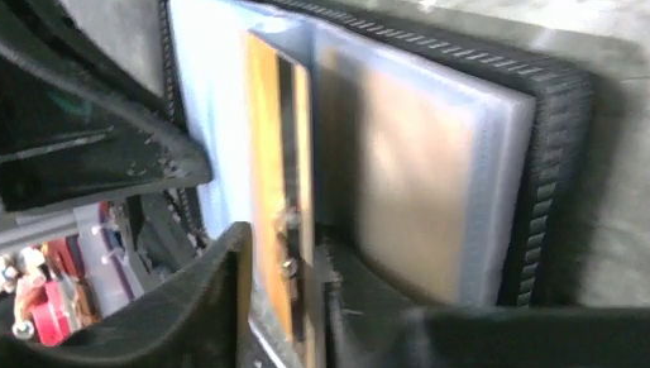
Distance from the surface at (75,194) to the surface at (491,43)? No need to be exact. 17 centimetres
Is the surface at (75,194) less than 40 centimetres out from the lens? Yes
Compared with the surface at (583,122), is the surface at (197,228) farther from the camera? Yes
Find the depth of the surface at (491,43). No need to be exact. 9 centimetres
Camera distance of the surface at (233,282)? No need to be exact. 12 centimetres
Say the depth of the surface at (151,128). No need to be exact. 19 centimetres
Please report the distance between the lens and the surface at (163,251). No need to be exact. 34 centimetres
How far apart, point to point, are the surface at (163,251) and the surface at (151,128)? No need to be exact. 16 centimetres
